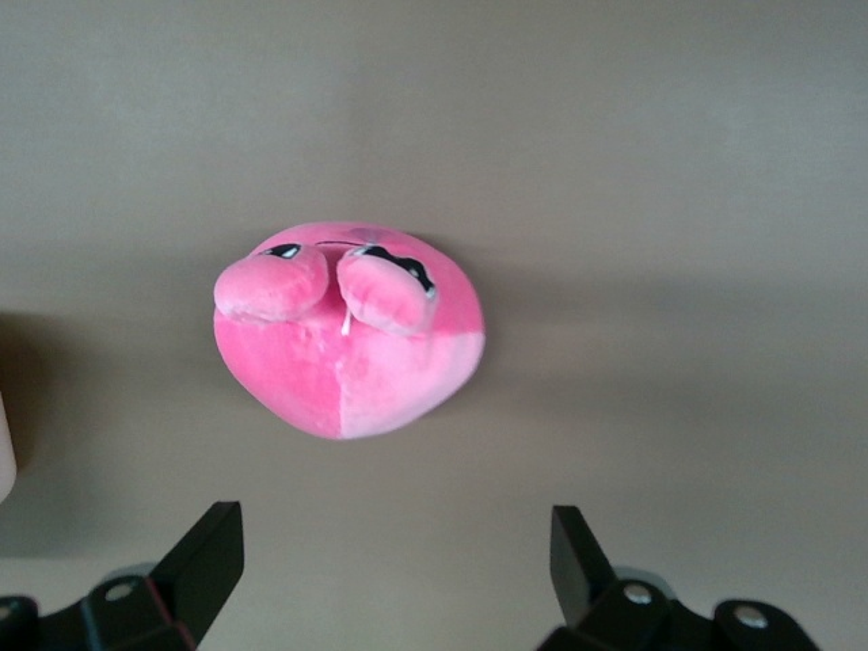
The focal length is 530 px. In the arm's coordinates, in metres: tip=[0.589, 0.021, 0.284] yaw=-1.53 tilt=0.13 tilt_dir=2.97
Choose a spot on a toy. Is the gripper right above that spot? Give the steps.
Toy: at (347, 324)
Going straight down, the gripper lands at: (424, 358)
Offset right in the picture ≈ -0.042 m
Offset up in the picture ≈ 0.027 m
Picture right, in the arm's axes = (cos(yaw), sin(yaw)) = (cos(-1.53), sin(-1.53)) = (0.041, -0.999)
Picture up, in the arm's axes = (-sin(yaw), cos(yaw)) = (0.999, 0.041)
Move = offset right × picture right + offset up × picture up = -0.042 × (0.041, -0.999) + 0.027 × (0.999, 0.041) = (0.025, 0.043) m
Target = tip + move = (0.589, 0.021) + (0.025, 0.043) = (0.614, 0.064) m
Length of the move = √(0.025² + 0.043²) = 0.050 m
Lined up (within 0.02 m)? 0.050 ≥ 0.02, so no
